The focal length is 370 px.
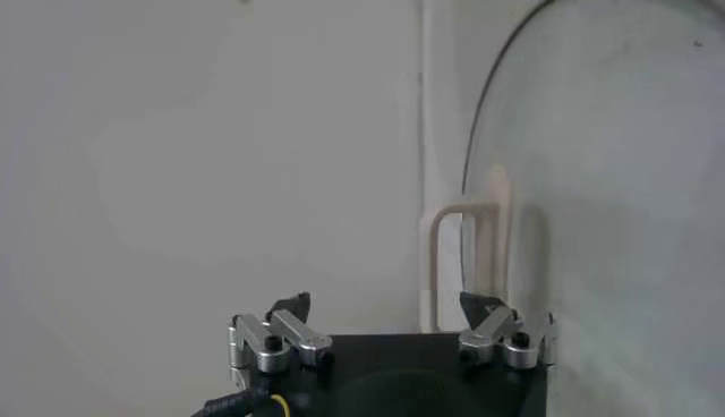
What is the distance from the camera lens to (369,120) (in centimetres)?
55.4

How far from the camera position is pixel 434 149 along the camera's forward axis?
480mm

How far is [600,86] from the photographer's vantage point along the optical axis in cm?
16.2

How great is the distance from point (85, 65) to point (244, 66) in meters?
0.22

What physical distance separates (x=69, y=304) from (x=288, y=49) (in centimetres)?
52.7

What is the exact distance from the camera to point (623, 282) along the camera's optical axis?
15.3 cm

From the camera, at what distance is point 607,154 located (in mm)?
159

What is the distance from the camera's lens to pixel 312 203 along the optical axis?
574 mm

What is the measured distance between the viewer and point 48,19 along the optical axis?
50.6 cm

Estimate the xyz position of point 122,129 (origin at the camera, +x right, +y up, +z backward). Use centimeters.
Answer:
(-35.7, 12.1, -54.2)

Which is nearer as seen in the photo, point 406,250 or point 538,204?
point 538,204

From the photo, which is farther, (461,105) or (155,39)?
(155,39)

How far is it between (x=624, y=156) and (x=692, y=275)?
51mm

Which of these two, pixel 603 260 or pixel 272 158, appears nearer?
pixel 603 260

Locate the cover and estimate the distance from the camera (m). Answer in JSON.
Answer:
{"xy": [600, 170], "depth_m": 0.164}

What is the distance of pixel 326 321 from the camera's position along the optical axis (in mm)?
611

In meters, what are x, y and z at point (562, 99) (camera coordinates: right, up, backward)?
(0.101, 0.058, -0.190)

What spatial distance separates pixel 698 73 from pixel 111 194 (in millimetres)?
660
